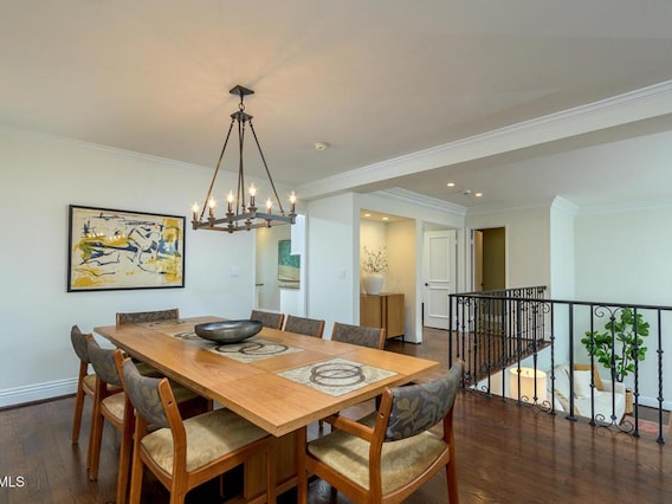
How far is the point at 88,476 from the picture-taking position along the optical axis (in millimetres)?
2159

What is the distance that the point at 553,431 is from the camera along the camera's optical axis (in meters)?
2.58

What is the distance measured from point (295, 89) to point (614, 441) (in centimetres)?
328

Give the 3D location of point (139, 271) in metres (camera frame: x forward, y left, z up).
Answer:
(3.88, 2.06, -0.21)

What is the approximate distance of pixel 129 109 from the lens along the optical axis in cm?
283

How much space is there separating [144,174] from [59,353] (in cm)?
192

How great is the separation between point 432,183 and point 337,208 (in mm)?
1448

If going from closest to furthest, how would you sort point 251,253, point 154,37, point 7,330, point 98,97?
1. point 154,37
2. point 98,97
3. point 7,330
4. point 251,253

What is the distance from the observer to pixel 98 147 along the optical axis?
3672 mm

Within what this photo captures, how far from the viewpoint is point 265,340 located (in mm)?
2569

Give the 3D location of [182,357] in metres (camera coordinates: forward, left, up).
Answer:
(2.07, 0.86, -0.60)

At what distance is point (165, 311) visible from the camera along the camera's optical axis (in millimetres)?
3455

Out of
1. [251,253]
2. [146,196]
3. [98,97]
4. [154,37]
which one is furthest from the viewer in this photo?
[251,253]

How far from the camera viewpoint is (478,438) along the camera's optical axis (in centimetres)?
253

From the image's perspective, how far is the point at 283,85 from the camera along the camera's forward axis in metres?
2.43

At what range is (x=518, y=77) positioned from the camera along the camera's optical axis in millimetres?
2255

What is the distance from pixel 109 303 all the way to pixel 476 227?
6.08 m

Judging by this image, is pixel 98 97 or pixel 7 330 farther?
pixel 7 330

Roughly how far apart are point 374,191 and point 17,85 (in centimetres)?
347

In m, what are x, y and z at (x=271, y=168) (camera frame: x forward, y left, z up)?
(4.35, 0.77, 1.00)

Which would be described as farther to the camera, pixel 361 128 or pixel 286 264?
pixel 286 264

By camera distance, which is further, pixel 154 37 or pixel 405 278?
pixel 405 278

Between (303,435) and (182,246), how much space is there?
3.21m
